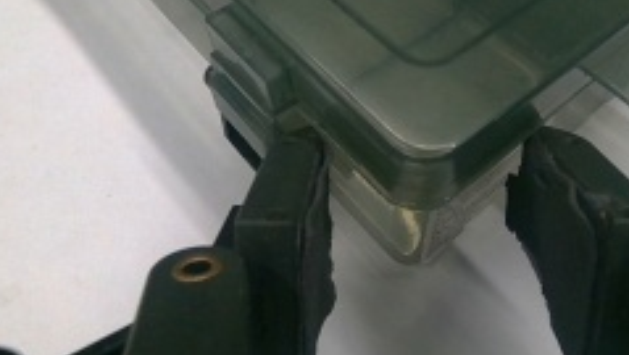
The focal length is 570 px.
Need to know if the latch at [248, 77] is further from the camera than point [201, 206]. Yes or no?
Answer:
no
For point [177, 114] and point [406, 51], which is farther from the camera?
Answer:
point [177, 114]
Taking 300 millimeters as the threshold, is point [369, 293] beyond it from the camera? Yes or no?
Answer:
no
Tell me which of point [485, 266] and point [575, 82] is more distant from the lens.
Answer:
point [485, 266]
Give the depth of point [51, 322] relative to the camera. In millimetres, please.
Answer:
124 millimeters
Find the distance between point [177, 114] and the latch at [248, 77]. In millimetres, please.
Answer:
66 millimeters
